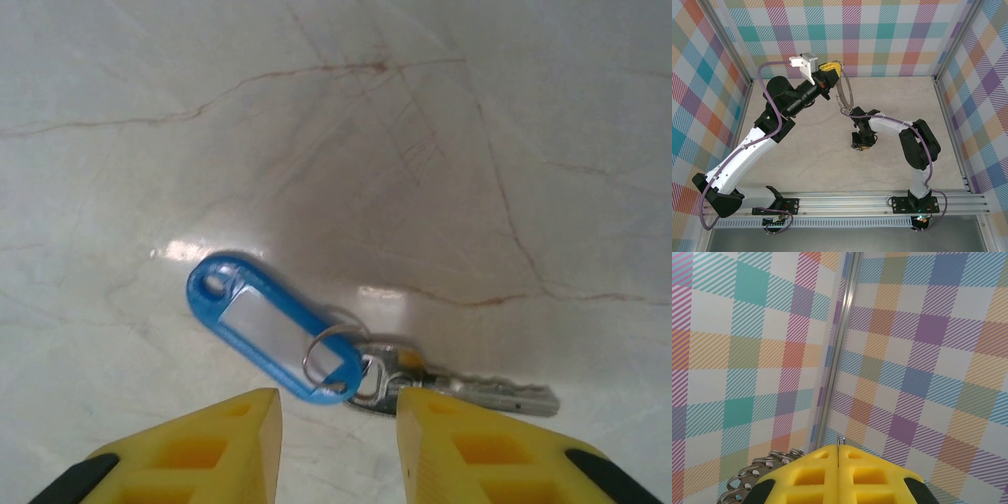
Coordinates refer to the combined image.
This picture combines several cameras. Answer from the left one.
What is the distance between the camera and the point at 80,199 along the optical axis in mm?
95

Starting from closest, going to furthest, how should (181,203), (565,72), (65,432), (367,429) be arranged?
(565,72)
(181,203)
(367,429)
(65,432)

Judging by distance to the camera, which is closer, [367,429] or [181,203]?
[181,203]

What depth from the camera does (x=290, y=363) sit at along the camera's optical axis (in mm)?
106

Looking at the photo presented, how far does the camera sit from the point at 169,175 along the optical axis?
0.088 metres

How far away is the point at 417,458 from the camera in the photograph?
73 mm

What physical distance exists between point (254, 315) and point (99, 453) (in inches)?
1.73

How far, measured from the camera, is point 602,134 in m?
0.071

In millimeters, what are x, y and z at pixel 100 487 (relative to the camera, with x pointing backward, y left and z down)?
(-56, 32, 32)

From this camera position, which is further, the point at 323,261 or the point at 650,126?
the point at 323,261

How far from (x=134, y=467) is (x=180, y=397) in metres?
0.061

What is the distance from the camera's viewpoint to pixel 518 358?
0.311 ft

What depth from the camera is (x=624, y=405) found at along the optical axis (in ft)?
0.315

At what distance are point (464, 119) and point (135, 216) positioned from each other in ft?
0.241

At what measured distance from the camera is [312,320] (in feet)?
0.323

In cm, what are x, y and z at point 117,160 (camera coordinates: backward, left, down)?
(-8.9, 4.6, -2.0)
